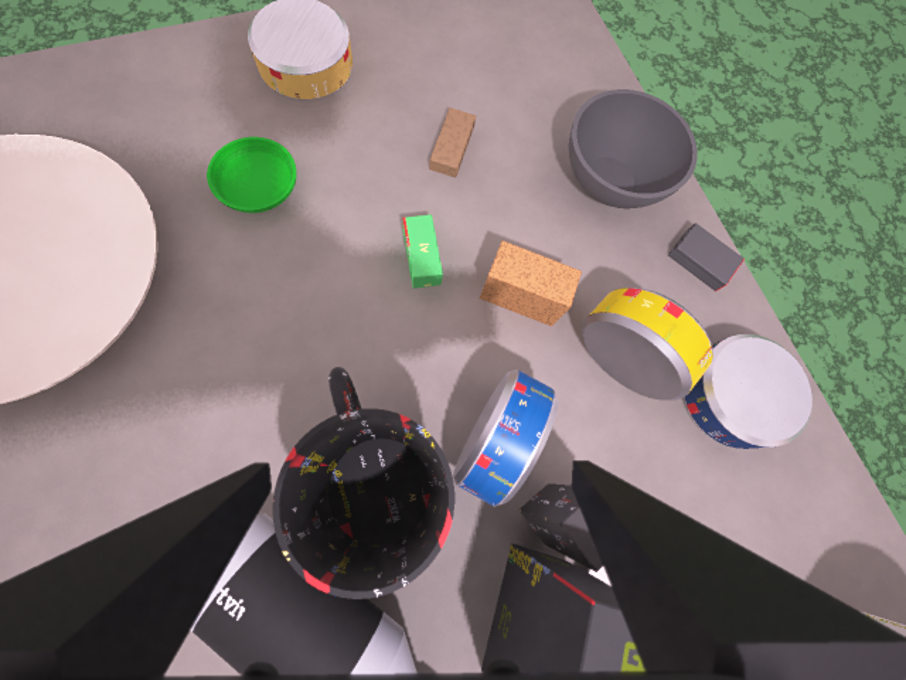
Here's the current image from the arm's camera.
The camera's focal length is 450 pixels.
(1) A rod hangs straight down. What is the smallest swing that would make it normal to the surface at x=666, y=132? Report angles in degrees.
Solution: 72°
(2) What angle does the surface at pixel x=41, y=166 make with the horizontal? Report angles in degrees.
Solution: 24°
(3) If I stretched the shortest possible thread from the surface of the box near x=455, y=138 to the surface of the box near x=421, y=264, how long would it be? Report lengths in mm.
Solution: 55 millimeters
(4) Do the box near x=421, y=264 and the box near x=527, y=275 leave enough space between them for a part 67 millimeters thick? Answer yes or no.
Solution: no
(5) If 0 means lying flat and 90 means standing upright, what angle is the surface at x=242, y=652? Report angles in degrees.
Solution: 28°
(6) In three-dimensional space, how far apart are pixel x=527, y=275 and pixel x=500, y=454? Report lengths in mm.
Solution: 135 millimeters
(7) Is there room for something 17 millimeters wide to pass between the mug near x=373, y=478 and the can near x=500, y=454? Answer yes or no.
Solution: no
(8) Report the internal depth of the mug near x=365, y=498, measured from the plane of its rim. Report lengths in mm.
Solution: 107 millimeters
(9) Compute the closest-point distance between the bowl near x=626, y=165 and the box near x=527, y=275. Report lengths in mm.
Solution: 72 millimeters
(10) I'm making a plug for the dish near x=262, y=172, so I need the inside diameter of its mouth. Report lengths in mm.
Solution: 65 millimeters
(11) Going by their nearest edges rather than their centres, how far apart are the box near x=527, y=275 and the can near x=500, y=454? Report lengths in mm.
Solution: 59 millimeters
